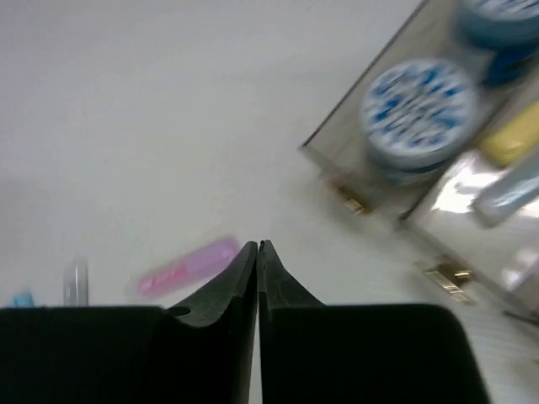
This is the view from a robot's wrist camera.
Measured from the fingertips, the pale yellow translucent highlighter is 19.1 cm away.
